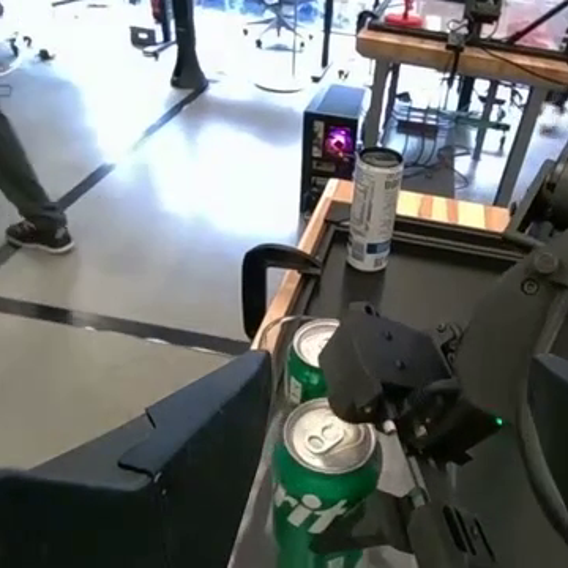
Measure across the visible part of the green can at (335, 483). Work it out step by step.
Real size ≈ 5.7 cm
Opposite edges: (275, 483), (376, 483)
Size in the image = 376 - 275 = 101 px
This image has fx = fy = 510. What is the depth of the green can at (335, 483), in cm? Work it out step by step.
Distance from the camera = focal length · real size / size in the image = 510 · 5.7 / 101 = 28.8 cm
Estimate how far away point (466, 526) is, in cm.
23.8
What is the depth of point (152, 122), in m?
2.961
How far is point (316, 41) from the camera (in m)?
4.065
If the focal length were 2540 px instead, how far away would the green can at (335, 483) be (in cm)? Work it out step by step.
Distance from the camera = focal length · real size / size in the image = 2540 · 5.7 / 101 = 143.3 cm
